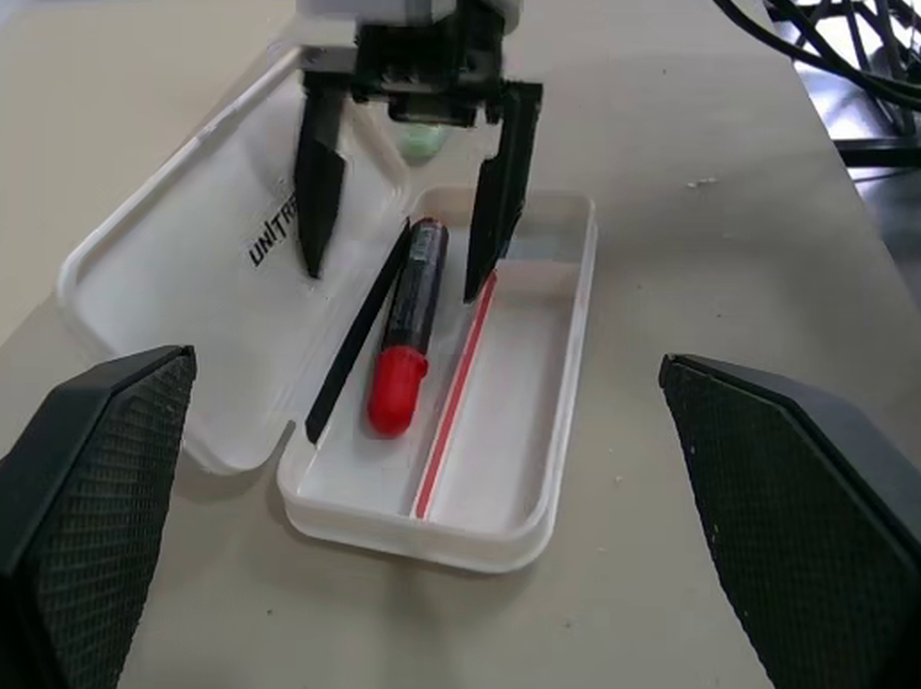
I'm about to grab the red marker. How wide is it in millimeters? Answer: 16 millimetres
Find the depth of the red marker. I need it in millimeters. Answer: 265 millimetres
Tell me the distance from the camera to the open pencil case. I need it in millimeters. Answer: 222 millimetres
